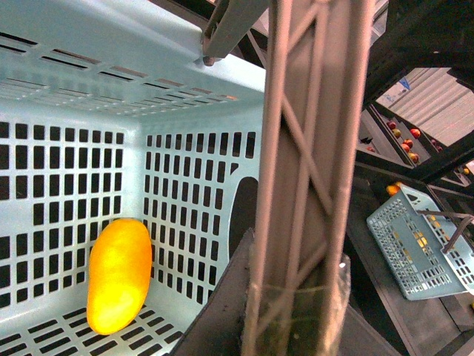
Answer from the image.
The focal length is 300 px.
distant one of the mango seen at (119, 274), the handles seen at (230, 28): the mango
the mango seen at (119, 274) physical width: 0.061 meters
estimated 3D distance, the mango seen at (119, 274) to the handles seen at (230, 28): 0.256 meters
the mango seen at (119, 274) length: 0.111 meters
